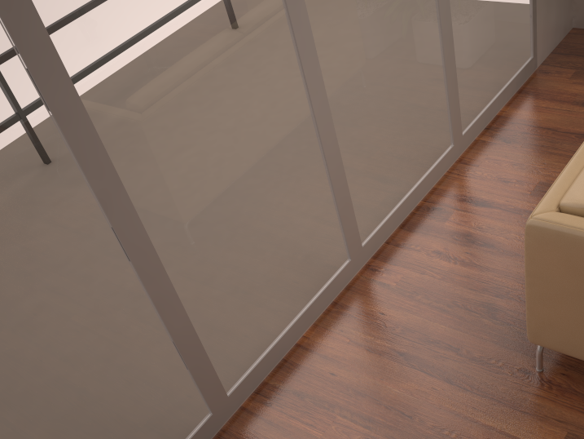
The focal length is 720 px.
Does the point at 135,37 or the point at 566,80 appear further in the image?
the point at 566,80

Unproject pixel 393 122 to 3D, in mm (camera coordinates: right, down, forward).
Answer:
(491, -461, 3489)

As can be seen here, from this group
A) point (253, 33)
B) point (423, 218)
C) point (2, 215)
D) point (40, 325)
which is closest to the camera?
point (2, 215)

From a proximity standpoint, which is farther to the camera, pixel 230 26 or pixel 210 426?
pixel 210 426

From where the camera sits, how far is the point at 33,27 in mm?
2002

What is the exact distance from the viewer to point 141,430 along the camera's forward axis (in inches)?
104

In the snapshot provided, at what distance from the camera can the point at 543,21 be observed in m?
4.58

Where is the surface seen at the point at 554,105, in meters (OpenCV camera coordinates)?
(1.57, -0.68, 4.30)

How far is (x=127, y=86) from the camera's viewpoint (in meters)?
2.27

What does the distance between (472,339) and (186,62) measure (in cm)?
164

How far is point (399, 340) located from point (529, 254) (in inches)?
34.5

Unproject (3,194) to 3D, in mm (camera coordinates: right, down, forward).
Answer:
(-788, -64, 2038)

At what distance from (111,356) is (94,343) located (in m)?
0.10

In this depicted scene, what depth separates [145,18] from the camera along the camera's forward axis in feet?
7.46

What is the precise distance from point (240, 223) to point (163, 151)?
50cm

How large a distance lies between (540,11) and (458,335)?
95.0 inches

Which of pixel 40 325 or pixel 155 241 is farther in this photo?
pixel 155 241

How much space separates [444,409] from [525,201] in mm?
1364

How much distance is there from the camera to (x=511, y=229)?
354cm

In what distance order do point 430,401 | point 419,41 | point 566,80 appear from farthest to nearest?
1. point 566,80
2. point 419,41
3. point 430,401

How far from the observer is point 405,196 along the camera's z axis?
3.74 metres

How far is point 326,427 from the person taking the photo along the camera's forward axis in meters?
2.88

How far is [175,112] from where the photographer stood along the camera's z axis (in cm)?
244
